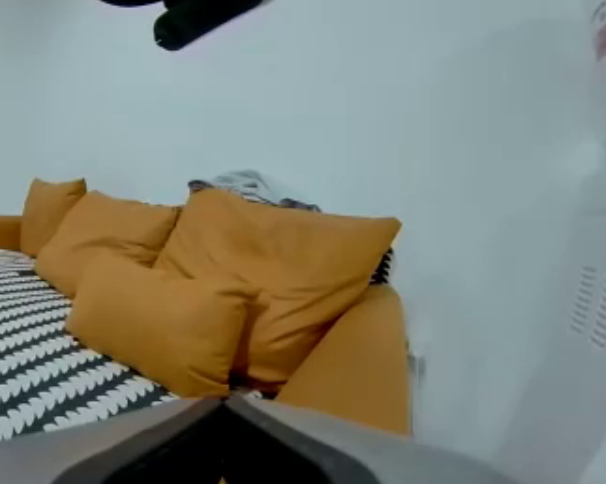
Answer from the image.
Question: How far into the scene is the point at 124,319, counting from the camera? I need it in centimetres. Number only.
Answer: 35.8

Question: What's the depth of the point at 338,201 in this frame? I need it in centimetres. Number only.
Answer: 61.9

Question: Camera-wise, the point at 310,77 or the point at 66,340, which is closer?
Answer: point at 66,340

Question: Estimate how far from the lens the point at 439,85 is. I need it in centimetres. Number only.
Answer: 50.8

Question: How far back from the lens is the point at 471,149? I need it in centimetres. Number only.
Answer: 53.0

Question: depth from camera for the point at 333,130
I need it in centimetres. Number only.
Answer: 57.5

